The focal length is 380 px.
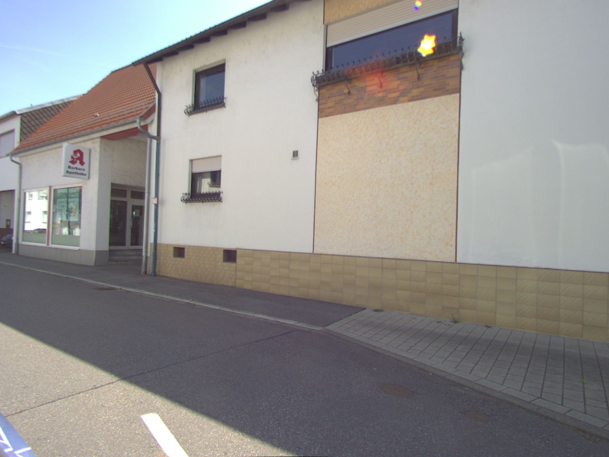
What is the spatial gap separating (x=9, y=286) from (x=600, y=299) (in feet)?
42.8

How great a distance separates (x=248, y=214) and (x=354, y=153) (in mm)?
3325

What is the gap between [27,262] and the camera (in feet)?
54.4

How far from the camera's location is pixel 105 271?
1367cm

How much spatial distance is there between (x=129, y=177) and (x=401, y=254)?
12722 millimetres

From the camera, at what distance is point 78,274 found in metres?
12.9

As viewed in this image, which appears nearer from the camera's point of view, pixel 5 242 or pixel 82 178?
pixel 82 178

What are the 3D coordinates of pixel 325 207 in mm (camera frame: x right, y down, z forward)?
(478, -461, 8720)

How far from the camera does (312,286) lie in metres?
8.81

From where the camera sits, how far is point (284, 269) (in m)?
9.29

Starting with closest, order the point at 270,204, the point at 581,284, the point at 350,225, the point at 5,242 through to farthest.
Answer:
the point at 581,284
the point at 350,225
the point at 270,204
the point at 5,242

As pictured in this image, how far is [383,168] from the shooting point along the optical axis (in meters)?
7.95

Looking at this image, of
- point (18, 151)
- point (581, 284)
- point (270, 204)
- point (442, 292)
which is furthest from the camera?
point (18, 151)

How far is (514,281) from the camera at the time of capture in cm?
651

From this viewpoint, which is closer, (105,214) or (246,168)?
(246,168)

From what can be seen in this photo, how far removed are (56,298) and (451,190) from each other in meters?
8.74

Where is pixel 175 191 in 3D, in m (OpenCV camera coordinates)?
(-4.09, -1.13, 11.92)

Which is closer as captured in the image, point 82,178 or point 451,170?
point 451,170

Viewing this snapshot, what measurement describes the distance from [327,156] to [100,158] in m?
10.8

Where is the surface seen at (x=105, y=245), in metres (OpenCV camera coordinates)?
(-8.04, 0.68, 15.13)

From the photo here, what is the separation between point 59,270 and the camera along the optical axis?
1381cm

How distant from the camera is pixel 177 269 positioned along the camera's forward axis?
38.6 ft

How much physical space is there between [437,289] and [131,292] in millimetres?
7597
